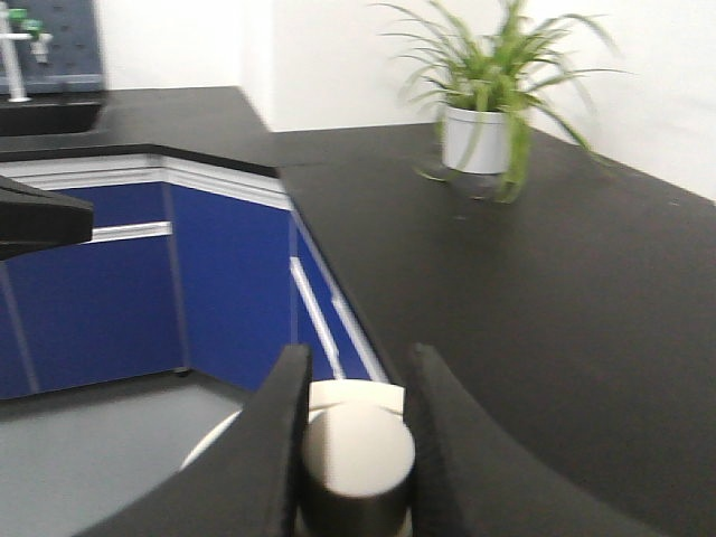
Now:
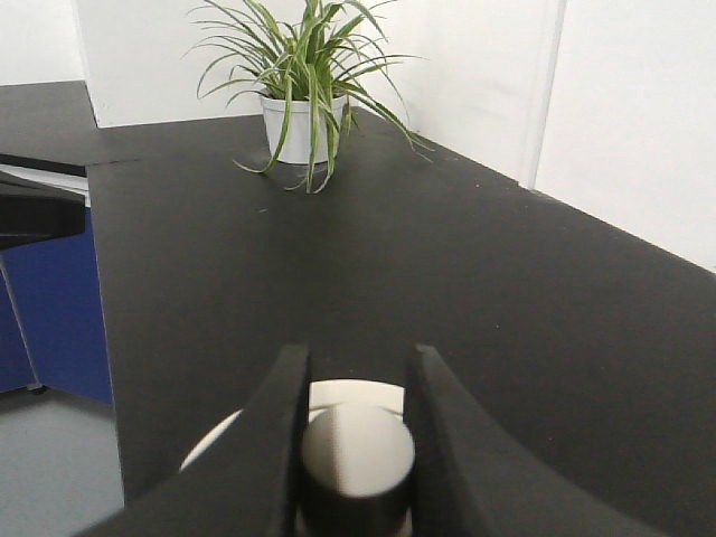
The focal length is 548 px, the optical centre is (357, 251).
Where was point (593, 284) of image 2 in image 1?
out of view
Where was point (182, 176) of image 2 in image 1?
[370, 181]
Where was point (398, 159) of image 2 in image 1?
[577, 173]
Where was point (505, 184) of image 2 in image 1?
[699, 203]
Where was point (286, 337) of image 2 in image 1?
[545, 346]
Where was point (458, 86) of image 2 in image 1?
[645, 102]
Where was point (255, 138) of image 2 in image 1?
[422, 146]
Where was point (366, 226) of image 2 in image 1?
[575, 240]
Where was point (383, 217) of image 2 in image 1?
[589, 232]
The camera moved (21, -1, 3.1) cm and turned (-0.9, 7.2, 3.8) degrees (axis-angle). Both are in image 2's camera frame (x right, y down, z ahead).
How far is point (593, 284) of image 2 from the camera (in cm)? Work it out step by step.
Same point in image 1: out of view, so can't triangulate
Depth ≈ 70.7 cm
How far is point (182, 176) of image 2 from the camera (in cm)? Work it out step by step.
Same point in image 1: (370, 181)
Lens distortion: small
With the camera's turn undone = (370, 181) rotated by (0.9, -7.2, -3.8) degrees = (296, 173)
Parallax in x = 296 - 182 = 114 px
Pixels from centre = 296 - 357 = -61 px
Depth = (focal length × move right - pixels from centre × move ahead) / parallax = (548 × 21 - (-61) × 3.1) / 114 = (11508 - (-189.1)) / 114 = 11697.1 / 114 = 102.6 cm
